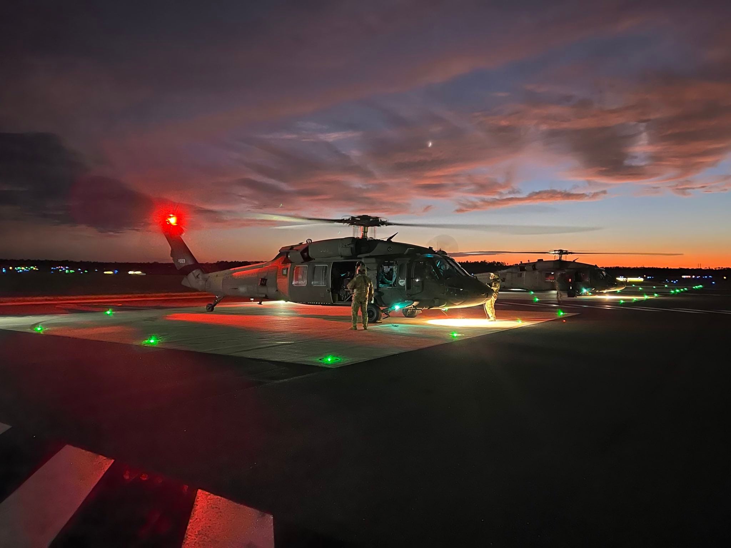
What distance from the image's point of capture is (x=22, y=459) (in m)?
4.35

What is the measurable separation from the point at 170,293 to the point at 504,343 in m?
33.4

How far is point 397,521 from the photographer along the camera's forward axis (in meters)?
3.29

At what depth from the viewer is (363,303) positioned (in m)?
14.2

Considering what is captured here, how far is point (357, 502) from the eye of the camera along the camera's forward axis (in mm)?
3527

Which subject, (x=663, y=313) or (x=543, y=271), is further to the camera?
(x=543, y=271)

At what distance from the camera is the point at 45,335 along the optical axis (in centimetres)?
1238

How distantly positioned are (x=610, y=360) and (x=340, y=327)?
766 cm

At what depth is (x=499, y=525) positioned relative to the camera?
3.22m

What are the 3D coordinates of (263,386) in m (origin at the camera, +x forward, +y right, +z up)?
(6.98, -1.45, -1.60)

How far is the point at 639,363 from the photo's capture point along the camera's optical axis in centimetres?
888

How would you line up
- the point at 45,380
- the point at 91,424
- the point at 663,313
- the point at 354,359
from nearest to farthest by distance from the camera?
the point at 91,424 < the point at 45,380 < the point at 354,359 < the point at 663,313

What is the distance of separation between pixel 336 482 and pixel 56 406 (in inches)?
162

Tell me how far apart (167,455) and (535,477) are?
3.18 meters

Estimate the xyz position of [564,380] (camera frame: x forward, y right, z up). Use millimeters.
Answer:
(7375, 3002, -1610)

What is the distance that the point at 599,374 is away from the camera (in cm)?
791

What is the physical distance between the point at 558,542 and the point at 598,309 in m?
21.4

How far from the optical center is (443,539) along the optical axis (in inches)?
121

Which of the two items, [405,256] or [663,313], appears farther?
[663,313]

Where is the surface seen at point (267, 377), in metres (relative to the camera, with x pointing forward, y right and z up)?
(7.50, -1.50, -1.59)

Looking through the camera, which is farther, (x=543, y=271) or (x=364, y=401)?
(x=543, y=271)

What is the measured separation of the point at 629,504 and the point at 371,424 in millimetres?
2570

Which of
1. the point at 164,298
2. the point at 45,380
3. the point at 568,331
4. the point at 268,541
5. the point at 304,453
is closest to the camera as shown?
the point at 268,541
